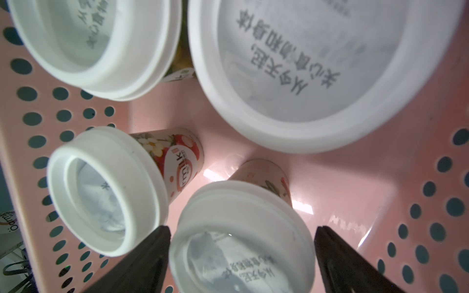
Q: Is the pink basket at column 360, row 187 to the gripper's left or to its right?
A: right
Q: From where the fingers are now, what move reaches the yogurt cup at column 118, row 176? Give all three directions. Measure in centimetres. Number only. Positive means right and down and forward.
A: -5.9, -3.9, +0.1
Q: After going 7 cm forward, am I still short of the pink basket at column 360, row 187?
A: no
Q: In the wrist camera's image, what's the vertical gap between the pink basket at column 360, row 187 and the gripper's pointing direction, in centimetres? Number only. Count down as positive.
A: -0.6
